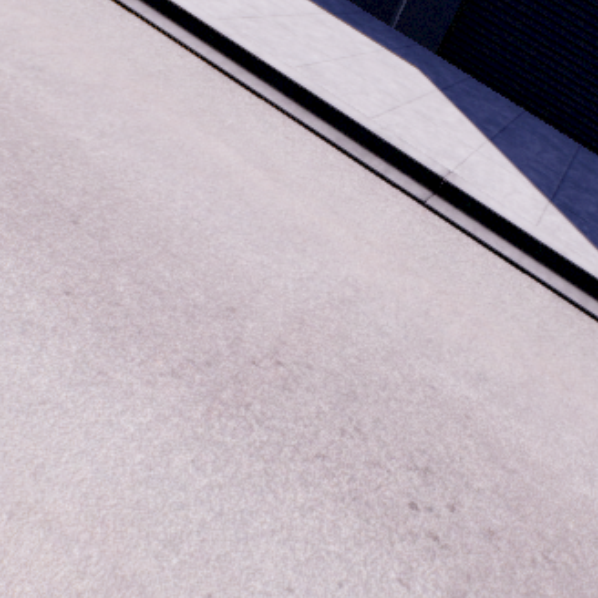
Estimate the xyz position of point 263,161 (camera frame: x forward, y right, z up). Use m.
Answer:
(6.12, -0.34, 1.43)

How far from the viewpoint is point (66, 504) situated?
9.58 ft

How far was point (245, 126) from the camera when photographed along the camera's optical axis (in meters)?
6.54

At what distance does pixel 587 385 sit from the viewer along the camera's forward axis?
5.25 m

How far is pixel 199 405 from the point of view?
3.60 meters

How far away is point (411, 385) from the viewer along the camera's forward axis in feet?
14.4

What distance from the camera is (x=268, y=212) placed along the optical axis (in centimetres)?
544

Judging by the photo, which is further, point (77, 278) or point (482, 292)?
point (482, 292)

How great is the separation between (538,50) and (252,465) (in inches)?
418

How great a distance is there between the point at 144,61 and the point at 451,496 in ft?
18.7

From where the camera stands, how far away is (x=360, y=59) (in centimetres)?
915

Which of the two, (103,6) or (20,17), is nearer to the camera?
(20,17)

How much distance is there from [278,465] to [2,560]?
1413mm

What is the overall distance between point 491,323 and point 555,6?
8094 millimetres

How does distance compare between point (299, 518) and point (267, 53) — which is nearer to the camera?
point (299, 518)

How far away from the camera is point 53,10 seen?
6887 millimetres

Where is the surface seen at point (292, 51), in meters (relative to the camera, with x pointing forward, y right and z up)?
(8.15, -0.05, 3.42)

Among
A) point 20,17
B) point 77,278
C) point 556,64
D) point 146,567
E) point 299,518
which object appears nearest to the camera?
point 146,567

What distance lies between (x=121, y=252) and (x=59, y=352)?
104 cm

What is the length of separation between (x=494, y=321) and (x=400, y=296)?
1.04 m

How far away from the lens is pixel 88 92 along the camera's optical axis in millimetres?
5838

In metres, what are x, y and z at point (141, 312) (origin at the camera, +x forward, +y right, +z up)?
(3.99, -1.02, -0.09)

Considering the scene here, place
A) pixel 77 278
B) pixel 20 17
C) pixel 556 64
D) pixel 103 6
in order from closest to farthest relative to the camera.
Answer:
pixel 77 278, pixel 20 17, pixel 103 6, pixel 556 64
